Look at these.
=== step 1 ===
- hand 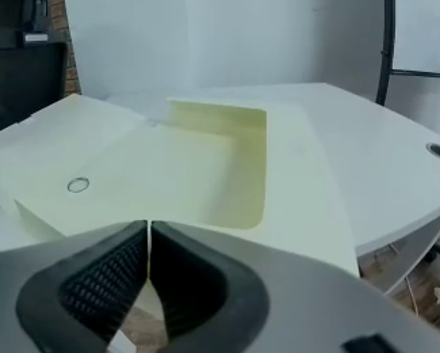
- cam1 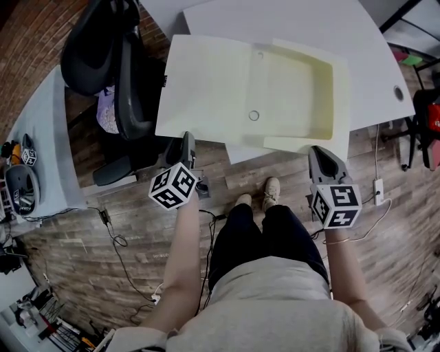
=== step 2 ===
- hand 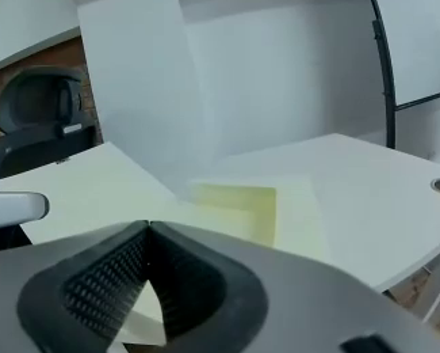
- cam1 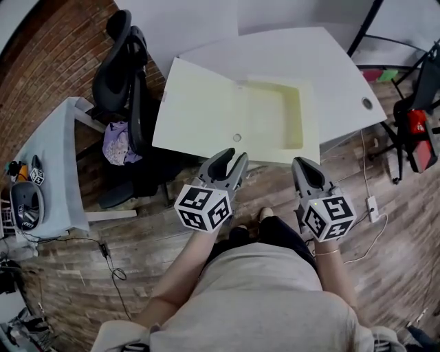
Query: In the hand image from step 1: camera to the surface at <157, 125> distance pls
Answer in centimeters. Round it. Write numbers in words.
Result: Thirty-eight centimetres
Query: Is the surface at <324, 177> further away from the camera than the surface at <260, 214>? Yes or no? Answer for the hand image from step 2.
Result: Yes
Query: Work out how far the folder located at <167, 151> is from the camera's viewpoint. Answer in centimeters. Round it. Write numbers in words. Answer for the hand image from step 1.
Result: Thirty-one centimetres
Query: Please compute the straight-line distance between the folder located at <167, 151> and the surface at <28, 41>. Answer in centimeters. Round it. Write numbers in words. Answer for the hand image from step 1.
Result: Thirty-nine centimetres
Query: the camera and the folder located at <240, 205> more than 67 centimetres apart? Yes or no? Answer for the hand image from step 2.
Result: No
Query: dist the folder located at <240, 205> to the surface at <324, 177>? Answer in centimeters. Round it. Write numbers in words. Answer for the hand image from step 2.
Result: Twenty-three centimetres
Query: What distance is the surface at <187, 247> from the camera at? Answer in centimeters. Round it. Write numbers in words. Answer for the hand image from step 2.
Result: Nine centimetres
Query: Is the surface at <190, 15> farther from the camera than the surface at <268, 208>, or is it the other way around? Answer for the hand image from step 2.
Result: The surface at <190, 15>
